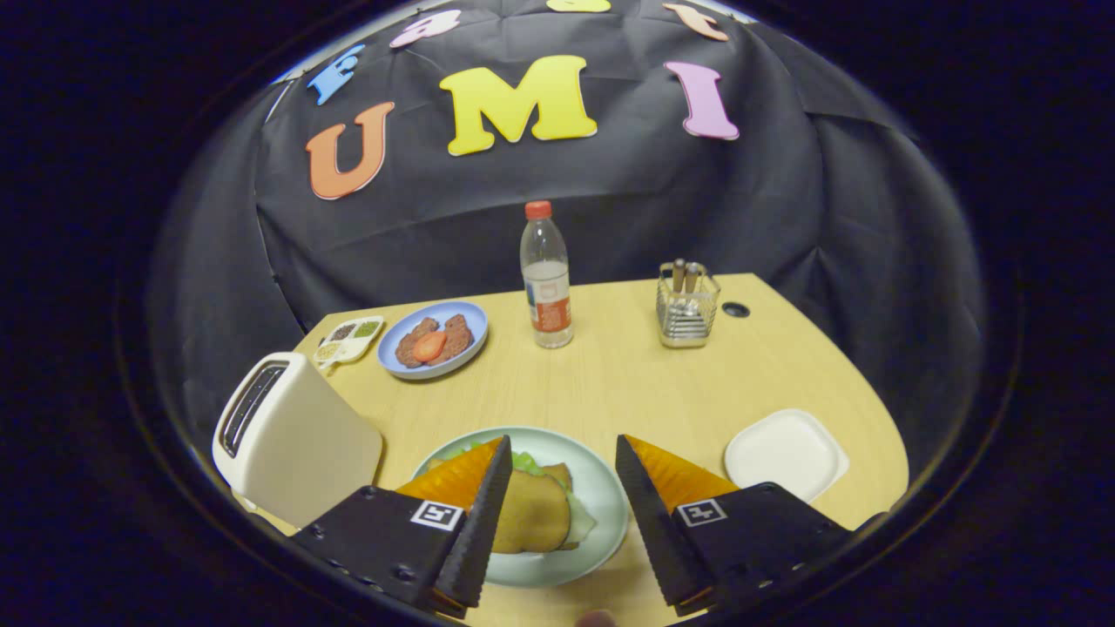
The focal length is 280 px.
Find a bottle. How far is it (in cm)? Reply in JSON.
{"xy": [543, 259], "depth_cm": 35.2}
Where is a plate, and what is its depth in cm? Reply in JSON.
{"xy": [590, 490], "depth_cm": 20.6}
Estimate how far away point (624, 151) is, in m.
0.546
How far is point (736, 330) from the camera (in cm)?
41.7
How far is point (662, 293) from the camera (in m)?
0.407
